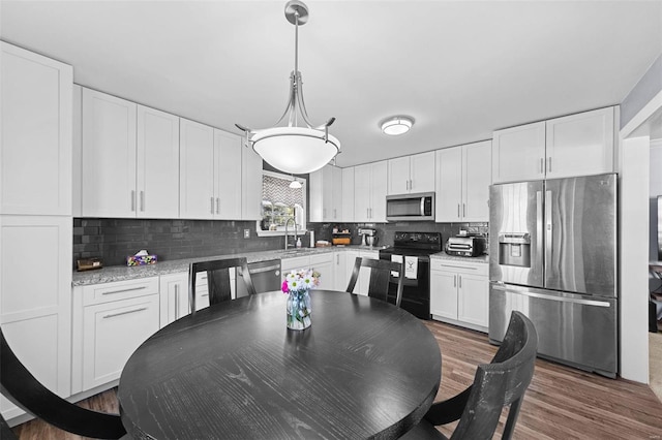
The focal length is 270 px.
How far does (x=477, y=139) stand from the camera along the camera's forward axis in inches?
136

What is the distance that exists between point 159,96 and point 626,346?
4.62 m

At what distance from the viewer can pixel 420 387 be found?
35.2 inches

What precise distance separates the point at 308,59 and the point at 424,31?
2.40 ft

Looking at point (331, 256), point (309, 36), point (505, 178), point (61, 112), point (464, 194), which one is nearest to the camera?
point (309, 36)

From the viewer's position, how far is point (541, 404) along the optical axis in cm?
203

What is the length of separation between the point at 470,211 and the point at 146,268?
12.4ft

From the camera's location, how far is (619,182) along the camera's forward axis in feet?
7.79

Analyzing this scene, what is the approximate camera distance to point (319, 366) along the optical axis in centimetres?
102

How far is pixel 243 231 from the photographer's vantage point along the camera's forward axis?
3.72 m

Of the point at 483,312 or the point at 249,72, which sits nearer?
the point at 249,72

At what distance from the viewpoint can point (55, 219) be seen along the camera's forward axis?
185 cm

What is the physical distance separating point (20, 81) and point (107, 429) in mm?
2168

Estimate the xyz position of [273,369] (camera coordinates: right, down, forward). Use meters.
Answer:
(-0.21, 0.55, 0.99)

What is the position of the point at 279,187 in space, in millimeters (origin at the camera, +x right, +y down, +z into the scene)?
(-819, -521, 4262)

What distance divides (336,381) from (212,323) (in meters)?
0.82

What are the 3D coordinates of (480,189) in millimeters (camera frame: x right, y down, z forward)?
(1947, -398, 3473)

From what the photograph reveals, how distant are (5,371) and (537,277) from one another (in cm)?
364

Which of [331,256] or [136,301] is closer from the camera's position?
[136,301]

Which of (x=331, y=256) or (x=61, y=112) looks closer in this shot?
(x=61, y=112)

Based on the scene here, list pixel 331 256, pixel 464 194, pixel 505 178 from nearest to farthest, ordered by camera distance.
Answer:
pixel 505 178 < pixel 464 194 < pixel 331 256

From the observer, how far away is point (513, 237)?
2.82m

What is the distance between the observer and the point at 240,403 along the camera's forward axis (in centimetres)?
80
